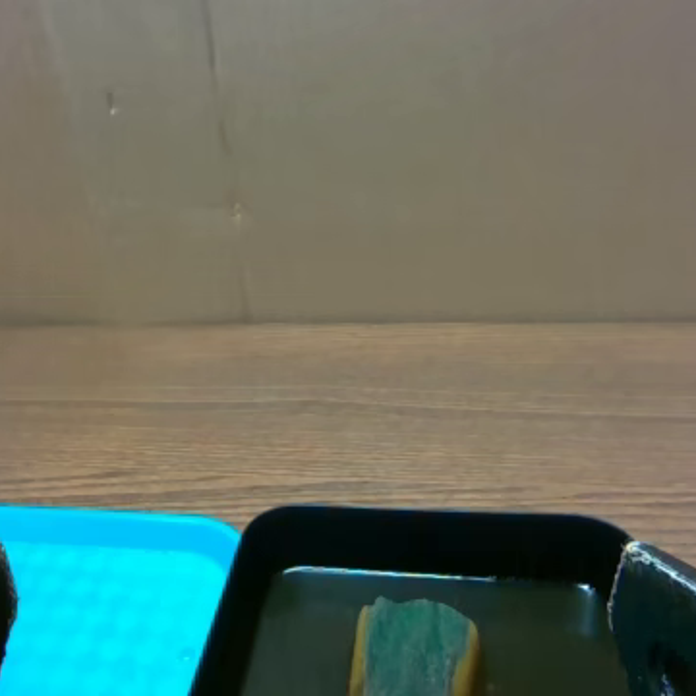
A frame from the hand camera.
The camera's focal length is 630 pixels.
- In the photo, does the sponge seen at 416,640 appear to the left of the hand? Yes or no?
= no
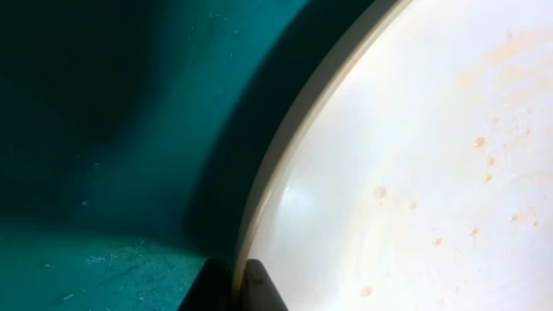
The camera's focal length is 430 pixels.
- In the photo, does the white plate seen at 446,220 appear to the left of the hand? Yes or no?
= no
